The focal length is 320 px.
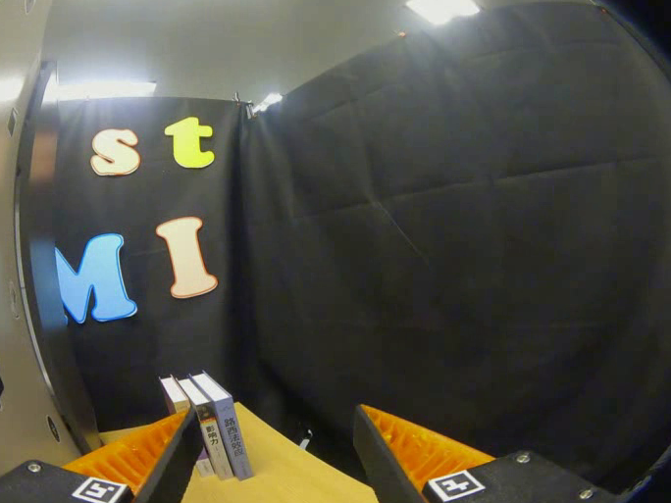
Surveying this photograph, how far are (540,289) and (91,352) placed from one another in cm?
116.8

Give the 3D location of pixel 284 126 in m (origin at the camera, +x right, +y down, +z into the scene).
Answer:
(-0.164, -0.518, 1.049)

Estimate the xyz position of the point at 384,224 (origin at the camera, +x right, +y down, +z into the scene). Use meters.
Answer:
(0.125, -0.079, 0.784)

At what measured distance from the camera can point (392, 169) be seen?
30.55 inches

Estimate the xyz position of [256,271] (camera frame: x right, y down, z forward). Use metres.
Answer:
(-0.267, 0.075, 1.031)

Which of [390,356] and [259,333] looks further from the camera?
[259,333]

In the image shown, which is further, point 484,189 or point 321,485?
point 484,189

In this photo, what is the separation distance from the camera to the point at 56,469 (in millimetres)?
44

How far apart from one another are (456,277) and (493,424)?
1.304 feet

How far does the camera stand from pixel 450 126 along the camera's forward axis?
67.8 centimetres

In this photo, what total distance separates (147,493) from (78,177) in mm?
1091

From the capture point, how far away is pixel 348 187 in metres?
0.862

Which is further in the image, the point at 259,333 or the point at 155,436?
the point at 259,333

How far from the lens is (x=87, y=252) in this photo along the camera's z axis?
0.723 m

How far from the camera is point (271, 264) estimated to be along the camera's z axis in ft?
3.305

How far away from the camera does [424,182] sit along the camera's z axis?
2.365ft

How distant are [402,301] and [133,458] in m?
0.708

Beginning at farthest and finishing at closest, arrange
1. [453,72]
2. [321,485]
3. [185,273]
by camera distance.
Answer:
[185,273]
[453,72]
[321,485]

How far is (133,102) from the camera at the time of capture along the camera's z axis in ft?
3.010

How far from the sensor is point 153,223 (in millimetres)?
885

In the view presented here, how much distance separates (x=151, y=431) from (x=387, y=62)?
3.441ft

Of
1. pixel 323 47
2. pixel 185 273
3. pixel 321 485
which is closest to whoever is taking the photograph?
pixel 321 485

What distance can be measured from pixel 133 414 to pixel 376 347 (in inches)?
30.90
